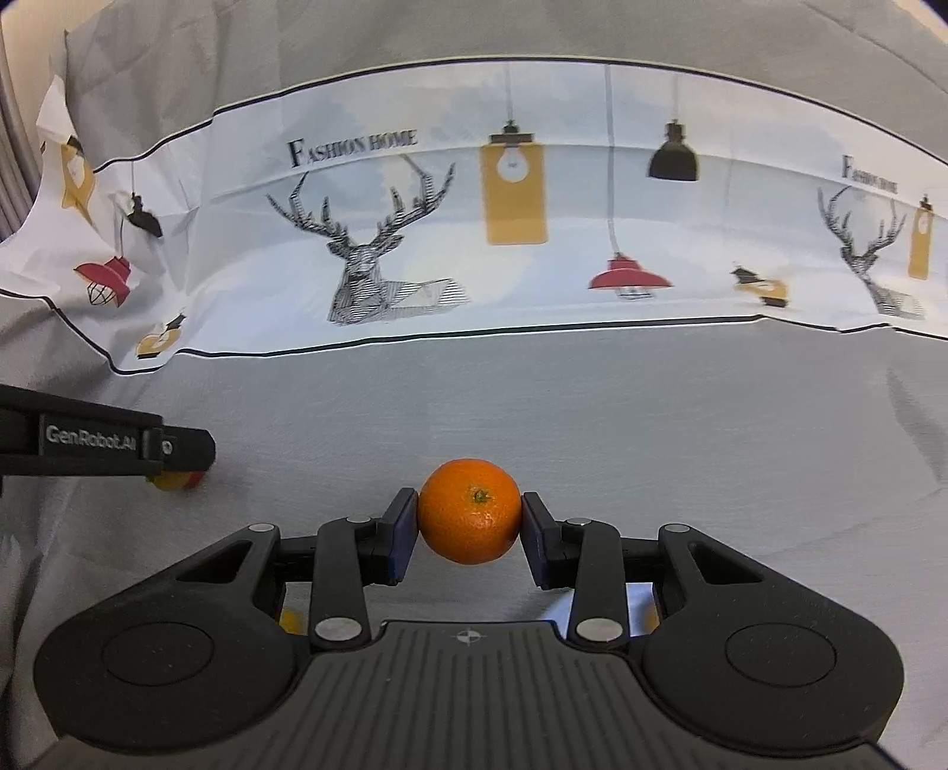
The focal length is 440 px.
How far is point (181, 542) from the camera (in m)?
0.24
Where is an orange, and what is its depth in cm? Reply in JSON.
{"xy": [470, 510], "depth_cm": 12.6}
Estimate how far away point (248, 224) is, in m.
0.41
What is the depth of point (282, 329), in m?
0.38
